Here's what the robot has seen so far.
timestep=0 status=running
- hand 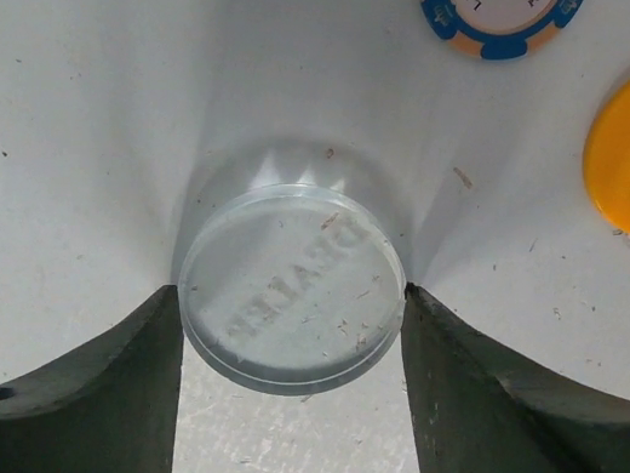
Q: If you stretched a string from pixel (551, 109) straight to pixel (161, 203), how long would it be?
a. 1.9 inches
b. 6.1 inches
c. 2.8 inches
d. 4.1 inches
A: d
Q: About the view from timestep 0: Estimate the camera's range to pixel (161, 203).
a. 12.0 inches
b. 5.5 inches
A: b
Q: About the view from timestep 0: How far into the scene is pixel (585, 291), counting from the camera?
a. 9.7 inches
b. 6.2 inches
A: b
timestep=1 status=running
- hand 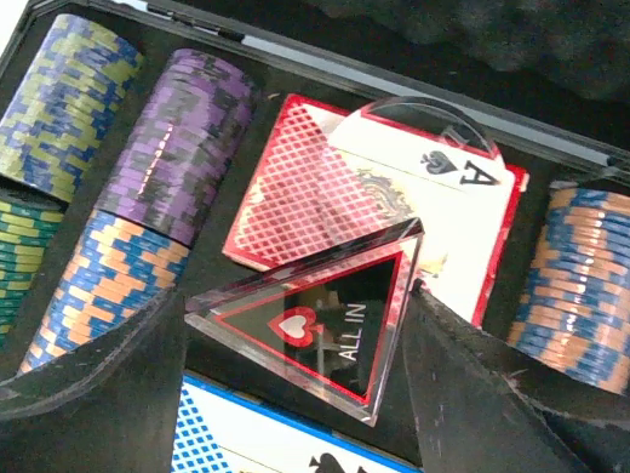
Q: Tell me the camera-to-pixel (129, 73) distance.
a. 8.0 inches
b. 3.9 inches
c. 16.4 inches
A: a
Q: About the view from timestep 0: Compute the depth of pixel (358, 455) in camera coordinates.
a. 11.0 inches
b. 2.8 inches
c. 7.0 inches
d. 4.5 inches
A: c
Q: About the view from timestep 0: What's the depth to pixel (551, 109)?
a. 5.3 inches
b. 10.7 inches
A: a
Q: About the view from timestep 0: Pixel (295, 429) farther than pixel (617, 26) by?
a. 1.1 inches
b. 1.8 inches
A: b
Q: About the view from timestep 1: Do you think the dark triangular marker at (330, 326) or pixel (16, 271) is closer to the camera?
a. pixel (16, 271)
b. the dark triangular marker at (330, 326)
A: b
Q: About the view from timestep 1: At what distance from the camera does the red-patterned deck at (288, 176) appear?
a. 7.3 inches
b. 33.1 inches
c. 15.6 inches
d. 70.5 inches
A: a
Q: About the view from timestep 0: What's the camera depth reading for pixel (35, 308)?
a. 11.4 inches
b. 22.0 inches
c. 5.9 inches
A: c
